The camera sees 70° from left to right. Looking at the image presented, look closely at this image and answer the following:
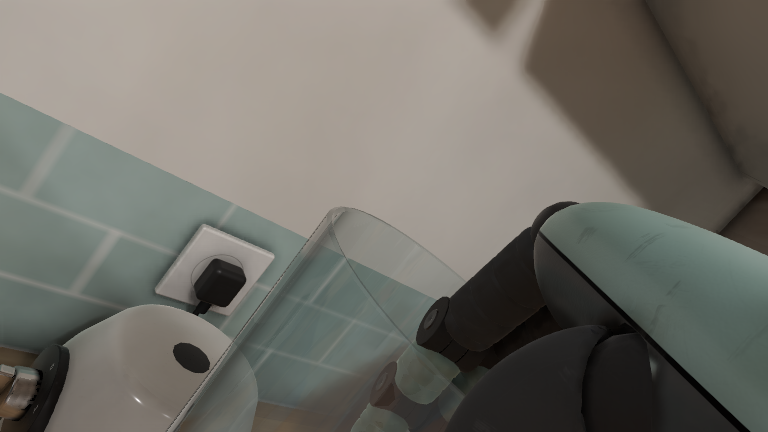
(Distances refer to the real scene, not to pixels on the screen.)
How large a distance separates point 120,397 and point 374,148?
0.315m

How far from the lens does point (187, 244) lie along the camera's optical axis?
0.509m

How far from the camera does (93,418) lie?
343mm

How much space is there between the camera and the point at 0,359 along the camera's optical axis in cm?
48.1

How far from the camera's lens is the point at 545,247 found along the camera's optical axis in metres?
0.108

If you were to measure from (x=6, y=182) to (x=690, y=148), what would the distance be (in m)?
0.816

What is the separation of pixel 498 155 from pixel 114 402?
45.4 centimetres

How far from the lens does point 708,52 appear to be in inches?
23.55

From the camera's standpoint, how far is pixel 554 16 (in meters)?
0.558

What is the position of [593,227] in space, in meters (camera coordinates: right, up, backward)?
(0.038, -0.002, -0.099)

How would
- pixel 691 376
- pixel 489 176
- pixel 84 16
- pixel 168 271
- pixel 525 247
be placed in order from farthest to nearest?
1. pixel 489 176
2. pixel 168 271
3. pixel 84 16
4. pixel 525 247
5. pixel 691 376

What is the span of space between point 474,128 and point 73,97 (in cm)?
37.7

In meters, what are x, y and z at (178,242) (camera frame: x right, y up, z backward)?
(-0.192, -0.025, -0.512)

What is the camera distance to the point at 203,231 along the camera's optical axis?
502 mm

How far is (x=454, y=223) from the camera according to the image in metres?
0.657

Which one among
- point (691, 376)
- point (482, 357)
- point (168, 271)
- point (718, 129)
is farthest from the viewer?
point (718, 129)

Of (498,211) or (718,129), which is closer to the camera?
(498,211)

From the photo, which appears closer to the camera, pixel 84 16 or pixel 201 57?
pixel 84 16

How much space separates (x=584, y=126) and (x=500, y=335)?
581 mm

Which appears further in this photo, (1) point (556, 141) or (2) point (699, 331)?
(1) point (556, 141)

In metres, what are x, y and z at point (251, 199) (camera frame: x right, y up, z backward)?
(-0.126, 0.016, -0.521)

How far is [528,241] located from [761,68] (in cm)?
56.3

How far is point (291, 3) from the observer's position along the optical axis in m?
0.441
